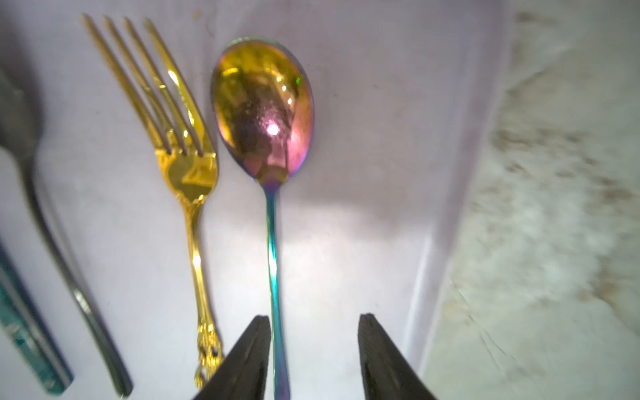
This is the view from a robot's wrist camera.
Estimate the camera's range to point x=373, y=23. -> ~90 mm
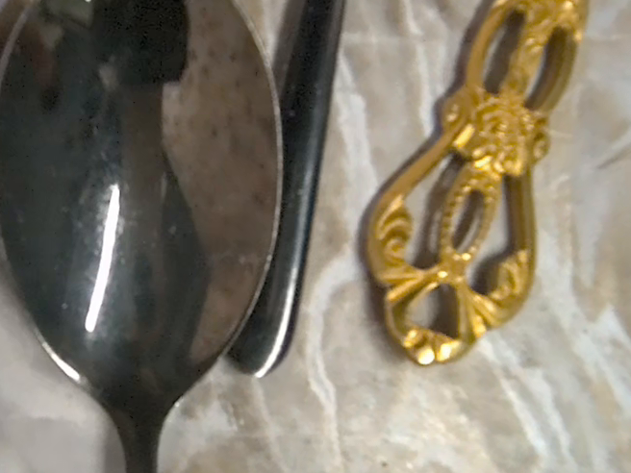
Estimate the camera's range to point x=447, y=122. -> ~110 mm
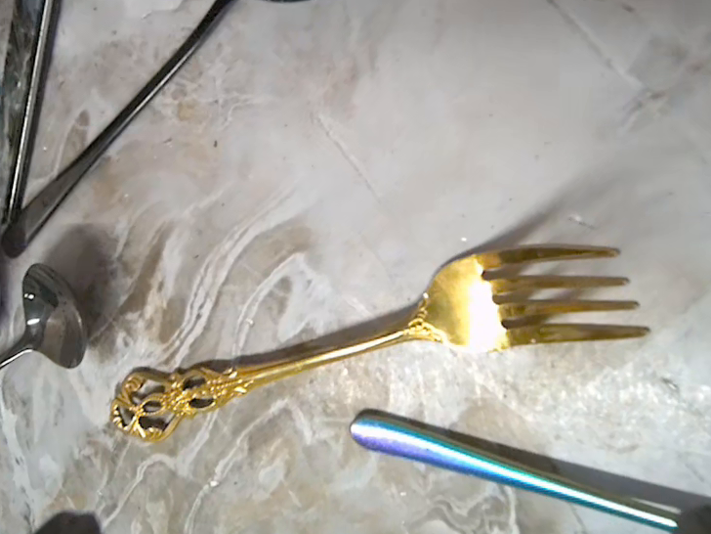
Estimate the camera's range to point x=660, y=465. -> ~182 mm
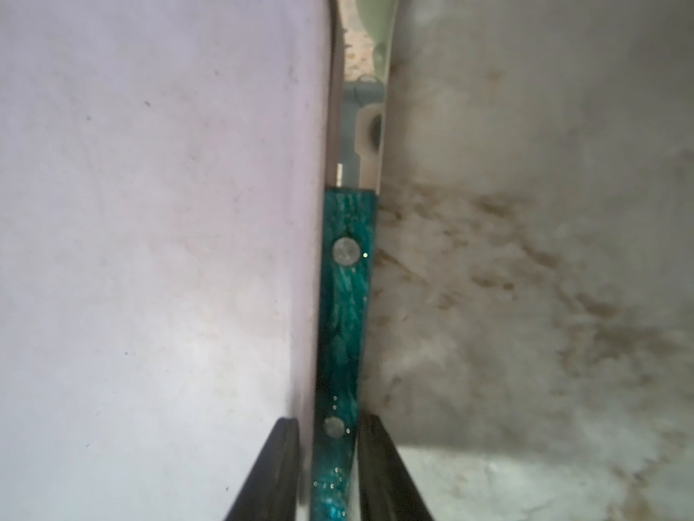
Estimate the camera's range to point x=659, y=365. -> ~82 mm
